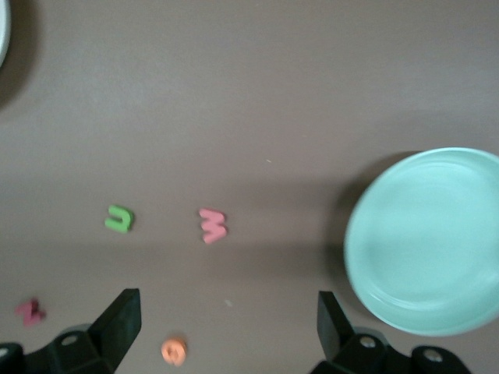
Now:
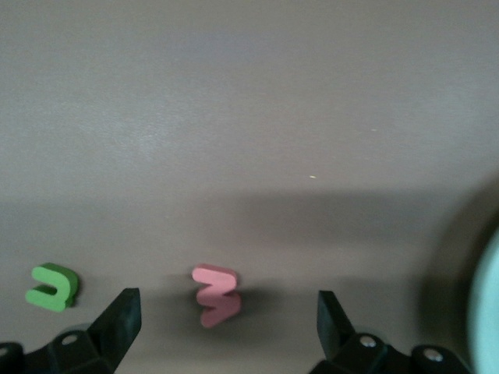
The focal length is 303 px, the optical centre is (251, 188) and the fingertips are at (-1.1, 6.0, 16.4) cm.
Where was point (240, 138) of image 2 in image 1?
[228, 137]
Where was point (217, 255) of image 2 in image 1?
[214, 203]
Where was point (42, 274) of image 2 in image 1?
[114, 210]
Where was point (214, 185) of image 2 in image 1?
[212, 164]
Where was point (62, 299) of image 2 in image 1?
[125, 226]
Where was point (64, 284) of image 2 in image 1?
[126, 217]
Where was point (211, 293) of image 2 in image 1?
[209, 224]
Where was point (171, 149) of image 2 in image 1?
[188, 142]
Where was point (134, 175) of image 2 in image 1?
[167, 156]
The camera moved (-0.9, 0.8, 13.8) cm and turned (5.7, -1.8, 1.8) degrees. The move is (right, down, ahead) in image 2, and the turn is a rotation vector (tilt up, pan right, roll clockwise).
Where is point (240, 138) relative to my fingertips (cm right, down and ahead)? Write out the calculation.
Same point in image 1: (228, 137)
Lens distortion: small
Corrected for the turn = (228, 137) rotated by (-5.7, 1.8, -1.8) degrees = (237, 168)
Shift in y = 168 - 138 = 30 px
Pixels from centre = 168 - 188 = -20 px
Depth = (focal length * move down - pixels from centre * move ahead) / shift = (303 * 0.8 - (-20) * 13.8) / 30 = (242.4 - (-276)) / 30 = 518.4 / 30 = 17.3 cm
Right of the camera = (x - centre x) * depth / focal length = (240 - 251) * 17.3 / 303 = -0.6 cm
Down from the camera = (y - centre y) * depth / focal length = (138 - 188) * 17.3 / 303 = -2.9 cm
From the fingertips = (right, down, depth) - fingertips = (-0.6, -2.9, 17.3) - (-1.1, 6.0, 16.4) = (0.5, -8.9, 0.9) cm
Between the fingers? no
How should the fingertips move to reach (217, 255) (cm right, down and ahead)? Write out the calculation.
Same point in image 1: (214, 203)
Lens distortion: small
Corrected for the turn = (214, 203) rotated by (-5.7, 1.8, -1.8) degrees = (224, 234)
Shift in y = 234 - 255 = -21 px
Pixels from centre = 234 - 188 = 46 px
Depth = (focal length * move down - pixels from centre * move ahead) / shift = (303 * 0.8 - 46 * 13.8) / (-21) = (242.4 - 634.8) / (-21) = -392.4 / (-21) = 18.7 cm
Right of the camera = (x - centre x) * depth / focal length = (217 - 251) * 18.7 / 303 = -2.1 cm
Down from the camera = (y - centre y) * depth / focal length = (255 - 188) * 18.7 / 303 = 4.1 cm
From the fingertips = (right, down, depth) - fingertips = (-2.1, 4.1, 18.7) - (-1.1, 6.0, 16.4) = (-1.0, -1.9, 2.3) cm
Between the fingers? no
